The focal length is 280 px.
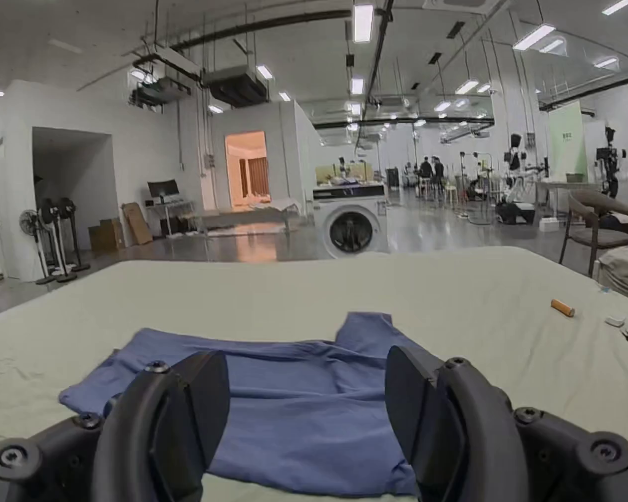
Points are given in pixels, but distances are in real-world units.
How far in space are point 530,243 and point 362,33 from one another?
4219 millimetres

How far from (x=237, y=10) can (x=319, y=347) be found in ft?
24.842

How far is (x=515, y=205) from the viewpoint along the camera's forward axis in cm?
401.2

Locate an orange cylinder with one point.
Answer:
(562, 306)

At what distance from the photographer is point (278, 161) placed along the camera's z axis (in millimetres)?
7086

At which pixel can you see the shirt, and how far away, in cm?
(298, 424), 36.4 cm

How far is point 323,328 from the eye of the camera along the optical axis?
64.4 centimetres

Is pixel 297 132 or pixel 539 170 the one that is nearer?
pixel 539 170

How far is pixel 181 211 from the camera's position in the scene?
657.1 centimetres

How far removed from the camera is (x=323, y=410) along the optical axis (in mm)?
385

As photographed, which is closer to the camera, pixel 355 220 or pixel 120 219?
pixel 355 220

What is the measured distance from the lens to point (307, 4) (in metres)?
4.929

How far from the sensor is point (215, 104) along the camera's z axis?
270.58 inches

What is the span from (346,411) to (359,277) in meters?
0.611

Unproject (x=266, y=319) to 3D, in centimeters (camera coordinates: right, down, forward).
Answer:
(-12.0, 17.7, 70.8)

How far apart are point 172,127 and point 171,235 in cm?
292.0

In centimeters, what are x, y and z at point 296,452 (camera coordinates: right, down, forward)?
(-2.2, 26.7, 31.5)

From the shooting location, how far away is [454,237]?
3.763 metres

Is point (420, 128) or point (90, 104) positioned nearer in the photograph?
point (90, 104)
